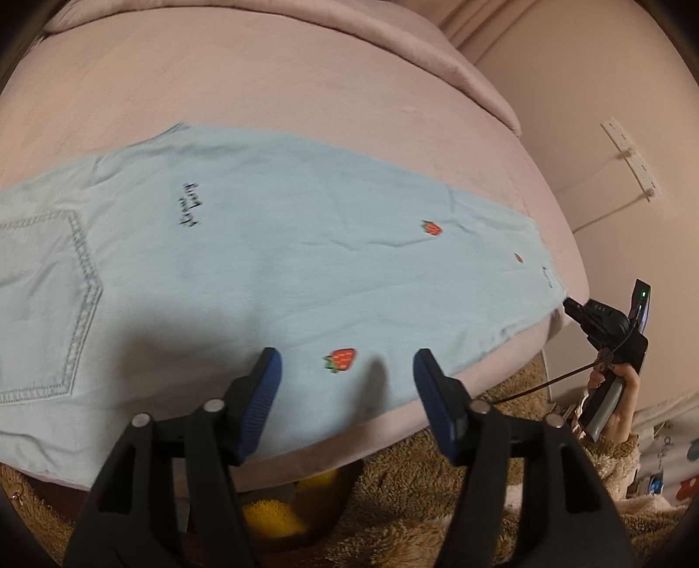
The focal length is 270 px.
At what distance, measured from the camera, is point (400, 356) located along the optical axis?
0.160m

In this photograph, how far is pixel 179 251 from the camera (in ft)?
0.392

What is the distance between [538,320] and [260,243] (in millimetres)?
306

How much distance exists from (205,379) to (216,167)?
12.7 centimetres

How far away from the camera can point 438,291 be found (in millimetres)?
196

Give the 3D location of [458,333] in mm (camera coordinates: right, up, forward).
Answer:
(83, -33, 190)

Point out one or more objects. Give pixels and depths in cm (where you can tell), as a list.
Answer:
- back pocket (48, 302)
- white power strip (629, 157)
- pink bed (262, 79): 20.6 cm
- pants (271, 262): 14.3 cm

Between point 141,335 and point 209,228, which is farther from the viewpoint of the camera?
point 209,228

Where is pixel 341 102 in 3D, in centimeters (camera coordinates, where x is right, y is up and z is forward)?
(-0.7, 20.5, 24.7)

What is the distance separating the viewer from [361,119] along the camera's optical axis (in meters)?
0.249

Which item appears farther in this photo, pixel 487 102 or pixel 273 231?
pixel 487 102

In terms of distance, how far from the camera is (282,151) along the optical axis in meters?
0.177

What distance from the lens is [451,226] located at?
238mm

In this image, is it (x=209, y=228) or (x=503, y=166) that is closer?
(x=209, y=228)

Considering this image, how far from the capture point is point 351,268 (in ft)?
0.543

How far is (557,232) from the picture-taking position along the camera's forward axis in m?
0.480

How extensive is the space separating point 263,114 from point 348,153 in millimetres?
83
